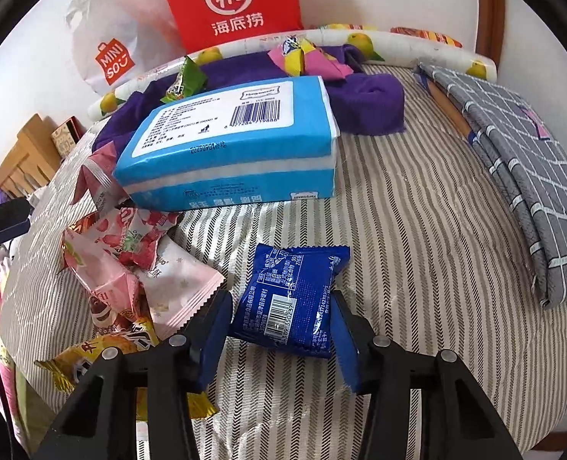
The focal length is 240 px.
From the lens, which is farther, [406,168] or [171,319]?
[406,168]

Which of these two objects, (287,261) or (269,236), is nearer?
(287,261)

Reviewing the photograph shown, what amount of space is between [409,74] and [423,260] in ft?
1.12

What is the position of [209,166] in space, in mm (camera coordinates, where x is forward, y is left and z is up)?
(136, 45, 39)

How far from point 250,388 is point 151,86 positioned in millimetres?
444

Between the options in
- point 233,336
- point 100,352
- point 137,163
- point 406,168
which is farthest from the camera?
point 406,168

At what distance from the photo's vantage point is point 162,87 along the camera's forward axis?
32.0cm

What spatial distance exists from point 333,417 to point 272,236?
0.11 m

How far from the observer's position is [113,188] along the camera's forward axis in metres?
0.17

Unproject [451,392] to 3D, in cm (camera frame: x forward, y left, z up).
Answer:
(4.4, -5.0, -4.8)

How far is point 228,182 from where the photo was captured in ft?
0.49

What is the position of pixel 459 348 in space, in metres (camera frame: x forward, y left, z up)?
(0.094, -0.102, -0.067)

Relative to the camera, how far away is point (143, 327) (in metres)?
0.10

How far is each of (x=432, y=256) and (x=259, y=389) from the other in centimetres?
12.8

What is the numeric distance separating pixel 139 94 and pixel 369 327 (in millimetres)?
415

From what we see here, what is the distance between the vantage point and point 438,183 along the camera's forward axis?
158 mm

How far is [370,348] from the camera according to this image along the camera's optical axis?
0.230 feet

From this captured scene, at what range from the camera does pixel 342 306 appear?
0.323 feet

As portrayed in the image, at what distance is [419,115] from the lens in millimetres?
213

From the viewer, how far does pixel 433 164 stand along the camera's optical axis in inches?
6.67

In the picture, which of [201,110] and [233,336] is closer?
[233,336]

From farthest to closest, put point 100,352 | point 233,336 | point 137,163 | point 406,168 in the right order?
point 406,168
point 137,163
point 233,336
point 100,352

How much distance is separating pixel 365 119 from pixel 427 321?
0.554 feet
